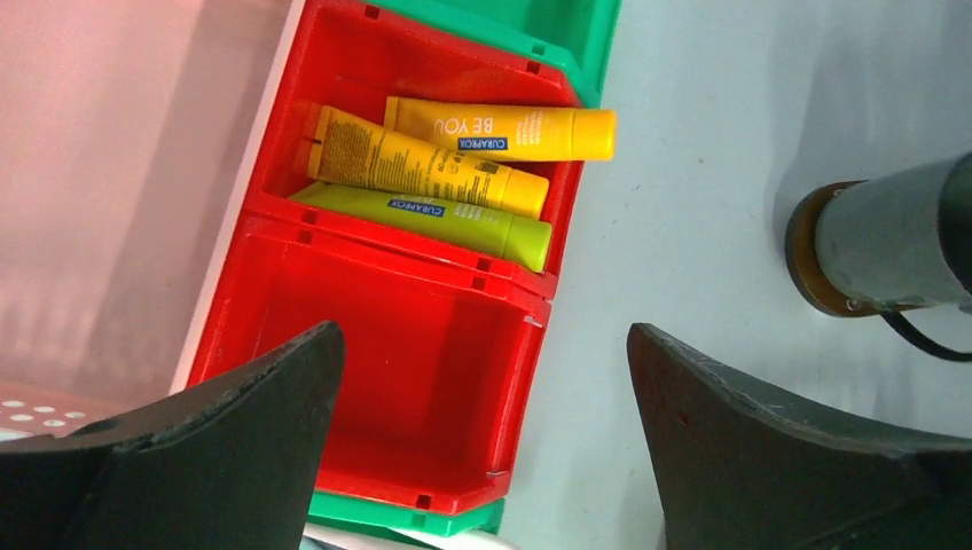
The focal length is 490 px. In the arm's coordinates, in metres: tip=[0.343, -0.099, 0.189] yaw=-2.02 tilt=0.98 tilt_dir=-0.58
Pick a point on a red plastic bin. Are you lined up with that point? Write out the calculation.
Red plastic bin: at (440, 309)
Spot straight below the gripper: (435, 331)
Offset right in the picture ≈ 0.003 m
Offset up in the picture ≈ 0.014 m
Picture right, in the arm's axes = (cos(yaw), sin(yaw)) = (cos(-2.02), sin(-2.02)) = (-0.434, -0.901)
Picture up, in the arm's axes = (-sin(yaw), cos(yaw)) = (0.901, -0.434)
Move = offset right * picture right + offset up * picture up = 0.003 * (-0.434, -0.901) + 0.014 * (0.901, -0.434) = (0.011, -0.009) m
New position = tip + move = (0.343, -0.099) + (0.011, -0.009) = (0.354, -0.108) m
Distance to move = sqrt(0.011^2 + (-0.009)^2) = 0.014 m
Lined up (within 0.02 m)? 0.014 < 0.02, so yes
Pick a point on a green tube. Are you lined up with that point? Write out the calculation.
Green tube: at (498, 234)
Spot straight below the gripper: (435, 331)
Offset right in the picture ≈ 0.029 m
Offset up in the picture ≈ 0.054 m
Picture right, in the arm's axes = (cos(yaw), sin(yaw)) = (cos(-2.02), sin(-2.02)) = (-0.434, -0.901)
Picture up, in the arm's axes = (-sin(yaw), cos(yaw)) = (0.901, -0.434)
Move = offset right * picture right + offset up * picture up = 0.029 * (-0.434, -0.901) + 0.054 * (0.901, -0.434) = (0.036, -0.050) m
New position = tip + move = (0.343, -0.099) + (0.036, -0.050) = (0.379, -0.149) m
Distance to move = sqrt(0.036^2 + (-0.050)^2) = 0.062 m
Lined up (within 0.02 m)? 0.062 >= 0.02, so no
